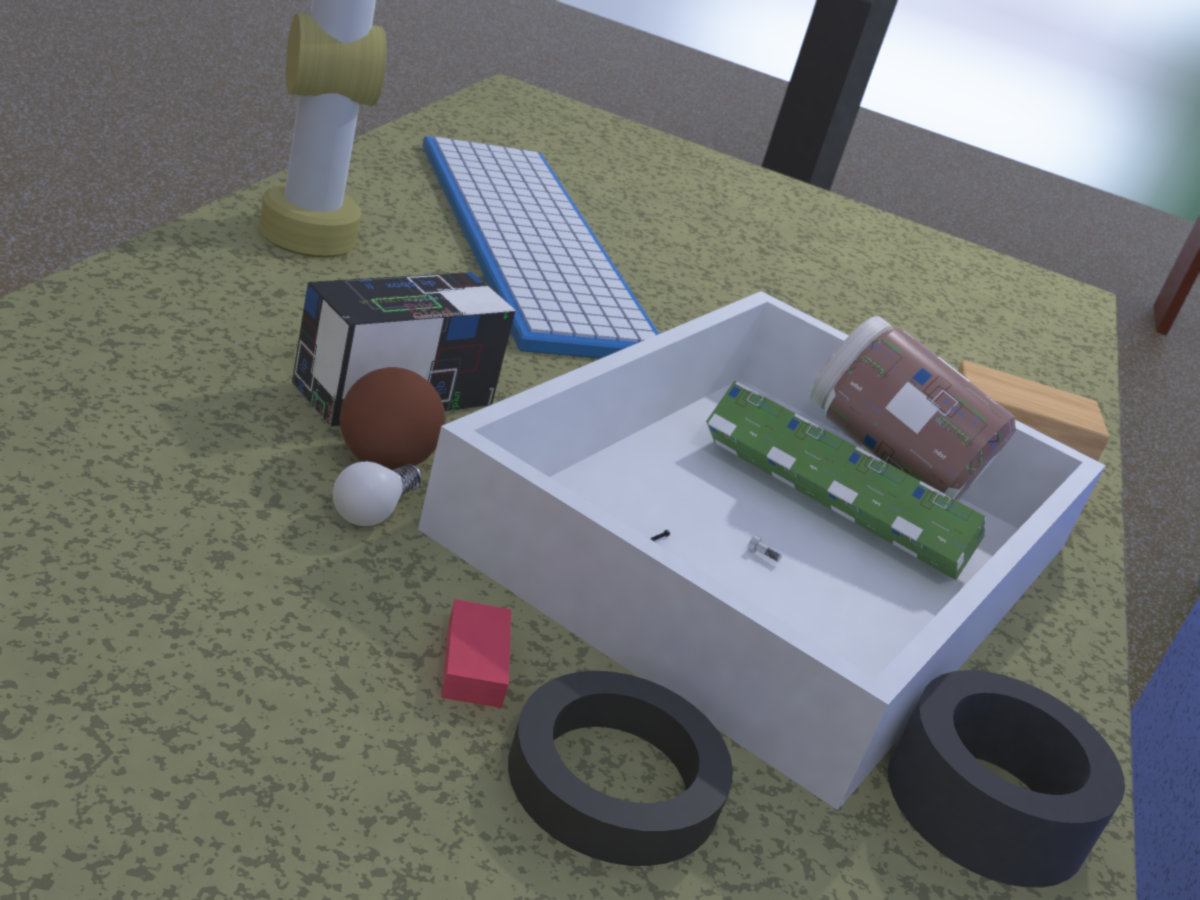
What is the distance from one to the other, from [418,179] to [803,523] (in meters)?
0.591

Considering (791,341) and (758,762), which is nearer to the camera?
(758,762)

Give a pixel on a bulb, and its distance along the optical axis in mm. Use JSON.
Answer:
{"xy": [372, 491], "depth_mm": 796}

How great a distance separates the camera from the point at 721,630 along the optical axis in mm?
720

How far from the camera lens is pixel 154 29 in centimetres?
382.4

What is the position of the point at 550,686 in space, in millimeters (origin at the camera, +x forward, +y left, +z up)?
(700, 26, -122)

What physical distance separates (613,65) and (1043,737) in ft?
14.113

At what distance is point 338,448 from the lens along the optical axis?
2.901 feet

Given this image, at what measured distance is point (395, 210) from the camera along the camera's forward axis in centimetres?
124.9

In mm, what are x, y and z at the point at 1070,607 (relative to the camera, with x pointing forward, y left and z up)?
(950, -330, -111)

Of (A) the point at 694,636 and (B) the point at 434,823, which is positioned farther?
(A) the point at 694,636

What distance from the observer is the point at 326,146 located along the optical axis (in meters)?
1.085

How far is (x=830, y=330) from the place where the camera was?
42.14 inches

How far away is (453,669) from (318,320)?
29.9 cm

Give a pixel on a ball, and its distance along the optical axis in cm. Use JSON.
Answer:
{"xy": [392, 418], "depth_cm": 83.4}

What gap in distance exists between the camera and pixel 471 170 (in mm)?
1340

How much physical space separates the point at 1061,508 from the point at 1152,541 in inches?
77.29

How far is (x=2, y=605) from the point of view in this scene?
683 millimetres

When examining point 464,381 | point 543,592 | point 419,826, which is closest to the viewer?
point 419,826
